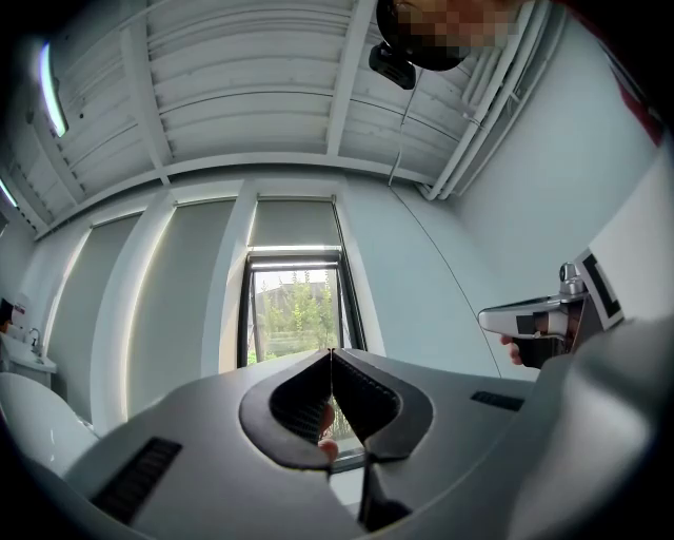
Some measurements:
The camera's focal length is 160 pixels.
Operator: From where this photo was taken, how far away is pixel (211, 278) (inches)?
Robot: Around 35.8 in.
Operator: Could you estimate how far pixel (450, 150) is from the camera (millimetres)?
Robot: 1377 mm from the camera.
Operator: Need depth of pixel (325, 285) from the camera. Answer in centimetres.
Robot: Its depth is about 129.3 cm.
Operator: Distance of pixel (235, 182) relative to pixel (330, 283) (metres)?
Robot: About 1.236 m, straight-line.
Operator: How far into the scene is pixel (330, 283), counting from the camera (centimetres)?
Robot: I'd estimate 130.4 cm.
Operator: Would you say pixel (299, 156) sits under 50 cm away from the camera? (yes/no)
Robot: No.
